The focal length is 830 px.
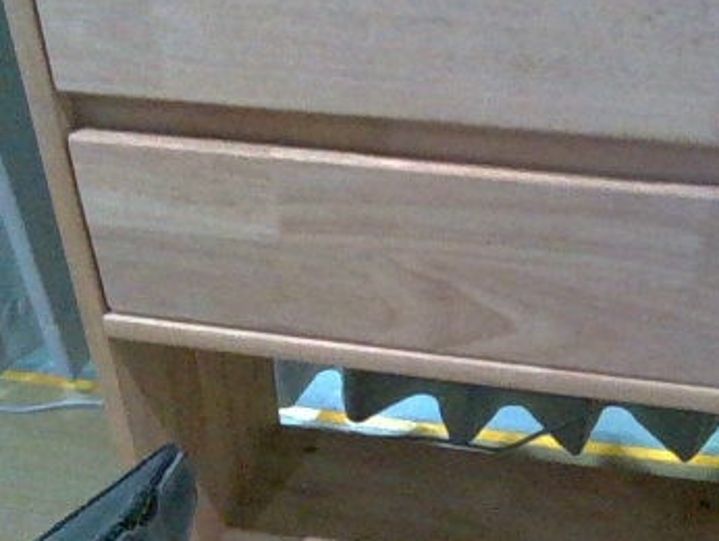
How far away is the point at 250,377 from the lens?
88.7 cm

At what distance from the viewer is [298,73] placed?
18.33 inches

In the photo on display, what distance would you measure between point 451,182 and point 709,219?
0.145m

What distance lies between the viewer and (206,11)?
0.462 metres

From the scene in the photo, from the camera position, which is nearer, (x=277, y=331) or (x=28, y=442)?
(x=277, y=331)

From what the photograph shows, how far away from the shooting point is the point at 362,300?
532 millimetres

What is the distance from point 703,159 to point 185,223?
0.313 m

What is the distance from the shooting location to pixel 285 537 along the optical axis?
0.868 metres

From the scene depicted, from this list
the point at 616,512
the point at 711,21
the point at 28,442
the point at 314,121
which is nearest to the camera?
the point at 711,21

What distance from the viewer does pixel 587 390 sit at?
0.517m

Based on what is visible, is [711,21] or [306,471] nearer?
[711,21]

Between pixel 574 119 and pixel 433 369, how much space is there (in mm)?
192

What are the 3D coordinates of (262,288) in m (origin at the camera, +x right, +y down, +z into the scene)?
(-0.062, 0.012, 0.549)

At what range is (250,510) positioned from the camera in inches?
35.57

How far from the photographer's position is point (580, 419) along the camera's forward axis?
939mm

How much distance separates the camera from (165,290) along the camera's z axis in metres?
0.573

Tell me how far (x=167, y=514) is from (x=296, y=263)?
439 mm

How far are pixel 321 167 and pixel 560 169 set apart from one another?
0.453 ft

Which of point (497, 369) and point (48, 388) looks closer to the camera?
point (497, 369)

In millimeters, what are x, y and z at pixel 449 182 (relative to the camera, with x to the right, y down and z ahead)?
(52, -50, 475)

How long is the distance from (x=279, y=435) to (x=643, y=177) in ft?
2.191

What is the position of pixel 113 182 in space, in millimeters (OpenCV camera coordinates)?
(-152, -54, 537)

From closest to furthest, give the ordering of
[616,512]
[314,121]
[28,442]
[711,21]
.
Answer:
[711,21] → [314,121] → [616,512] → [28,442]
